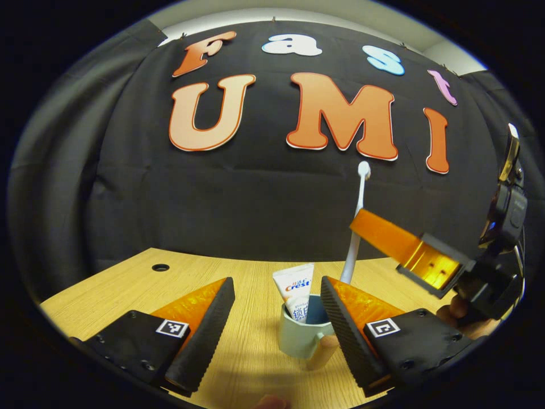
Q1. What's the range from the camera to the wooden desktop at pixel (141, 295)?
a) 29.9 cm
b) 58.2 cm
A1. a

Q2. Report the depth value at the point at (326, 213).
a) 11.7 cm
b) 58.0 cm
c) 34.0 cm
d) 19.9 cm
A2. b

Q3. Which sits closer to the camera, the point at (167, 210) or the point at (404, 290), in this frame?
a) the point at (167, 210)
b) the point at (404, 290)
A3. b

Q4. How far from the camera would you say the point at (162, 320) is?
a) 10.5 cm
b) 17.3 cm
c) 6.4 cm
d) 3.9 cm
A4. c

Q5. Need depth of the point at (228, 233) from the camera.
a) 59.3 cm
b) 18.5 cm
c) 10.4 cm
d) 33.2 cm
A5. a

